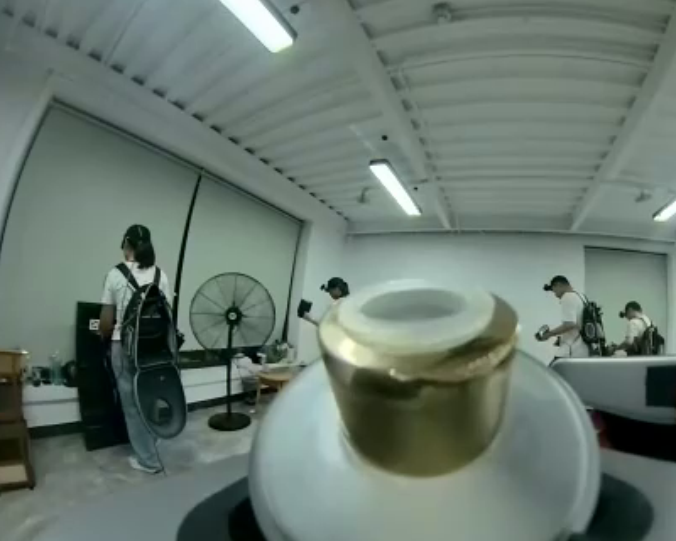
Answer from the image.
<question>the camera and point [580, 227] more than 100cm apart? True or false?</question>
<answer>true</answer>
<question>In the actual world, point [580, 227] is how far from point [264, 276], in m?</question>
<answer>about 4.576m</answer>
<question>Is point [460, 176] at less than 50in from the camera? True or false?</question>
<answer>false</answer>
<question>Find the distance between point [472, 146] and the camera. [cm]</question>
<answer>about 218.2cm</answer>
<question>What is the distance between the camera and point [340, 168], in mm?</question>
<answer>about 3109mm</answer>
